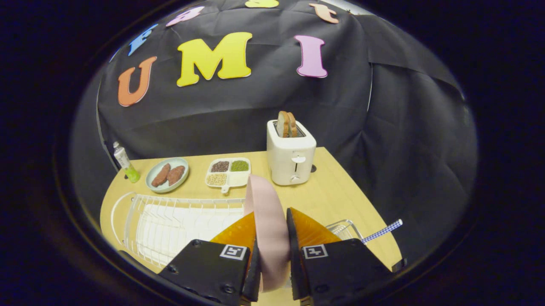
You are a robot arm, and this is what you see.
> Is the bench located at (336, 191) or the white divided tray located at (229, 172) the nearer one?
Looks like the bench.
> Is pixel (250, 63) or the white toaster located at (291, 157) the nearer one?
Looks like the white toaster located at (291, 157).
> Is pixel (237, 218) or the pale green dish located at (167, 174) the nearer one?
Looks like pixel (237, 218).
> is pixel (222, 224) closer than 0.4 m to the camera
yes
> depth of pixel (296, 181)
Estimated at 41.9 cm.
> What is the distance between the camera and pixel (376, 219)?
Maybe 28.8 cm.
